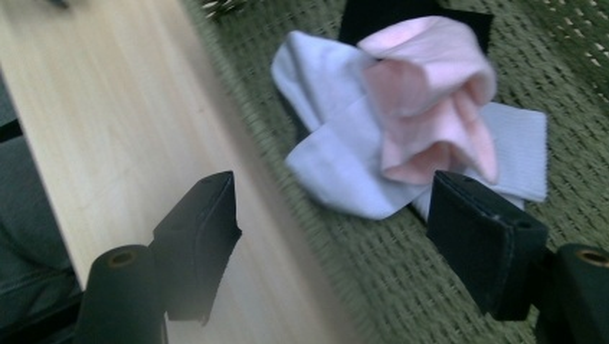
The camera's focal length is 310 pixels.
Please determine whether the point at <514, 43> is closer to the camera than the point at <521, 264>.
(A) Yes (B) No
B
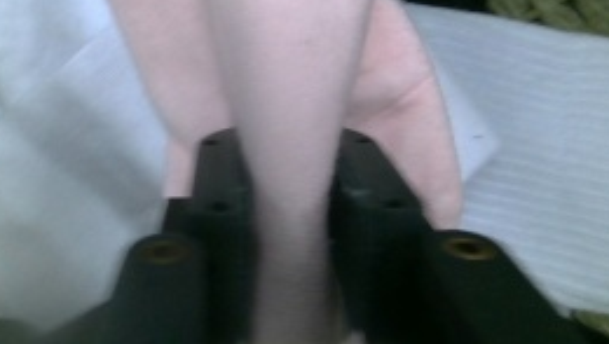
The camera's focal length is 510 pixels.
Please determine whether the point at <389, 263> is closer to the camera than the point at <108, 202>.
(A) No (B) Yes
B
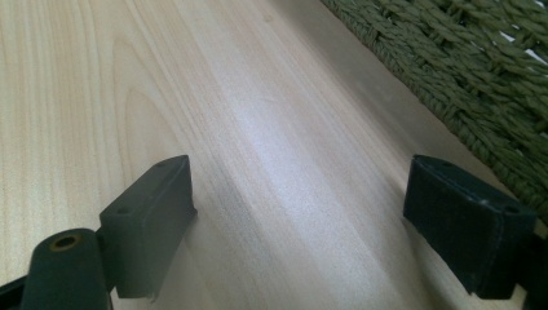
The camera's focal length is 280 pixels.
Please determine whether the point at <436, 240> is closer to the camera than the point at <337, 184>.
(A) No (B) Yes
B
